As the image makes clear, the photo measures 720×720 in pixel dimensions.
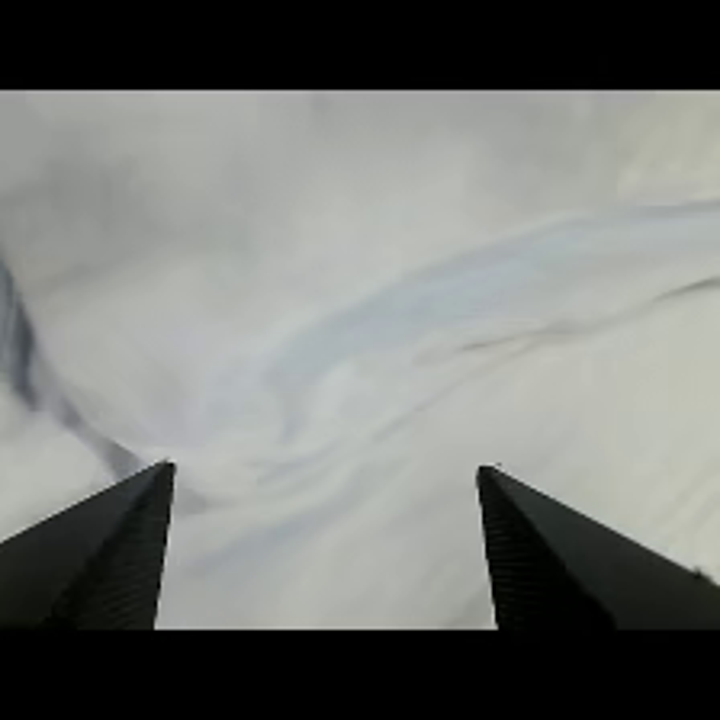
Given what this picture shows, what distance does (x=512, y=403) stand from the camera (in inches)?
10.95

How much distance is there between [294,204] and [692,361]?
0.642 ft

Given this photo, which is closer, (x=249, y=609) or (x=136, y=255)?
(x=136, y=255)

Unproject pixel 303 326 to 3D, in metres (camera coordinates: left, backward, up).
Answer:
(0.009, -0.223, 0.013)

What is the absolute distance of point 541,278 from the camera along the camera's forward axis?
255mm

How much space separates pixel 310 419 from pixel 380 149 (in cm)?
8.4

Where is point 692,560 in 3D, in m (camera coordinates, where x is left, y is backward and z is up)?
(-0.182, -0.393, -0.096)

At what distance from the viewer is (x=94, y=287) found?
0.19m

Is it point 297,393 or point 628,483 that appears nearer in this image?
point 297,393

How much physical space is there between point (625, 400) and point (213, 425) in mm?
171

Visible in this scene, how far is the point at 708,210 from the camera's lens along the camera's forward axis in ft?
0.90

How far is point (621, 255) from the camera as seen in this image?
26.7 cm

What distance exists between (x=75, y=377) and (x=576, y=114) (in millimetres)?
163

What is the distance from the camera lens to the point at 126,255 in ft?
0.62

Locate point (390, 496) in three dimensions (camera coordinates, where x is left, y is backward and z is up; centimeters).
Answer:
(-1.9, -27.3, -4.4)

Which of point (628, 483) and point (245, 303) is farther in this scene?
point (628, 483)

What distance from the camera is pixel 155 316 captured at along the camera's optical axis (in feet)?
0.66

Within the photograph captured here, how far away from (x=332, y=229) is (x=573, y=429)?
0.14 meters

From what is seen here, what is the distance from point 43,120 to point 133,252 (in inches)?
1.43

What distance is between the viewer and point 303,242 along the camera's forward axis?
210 mm

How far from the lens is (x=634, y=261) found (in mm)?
271
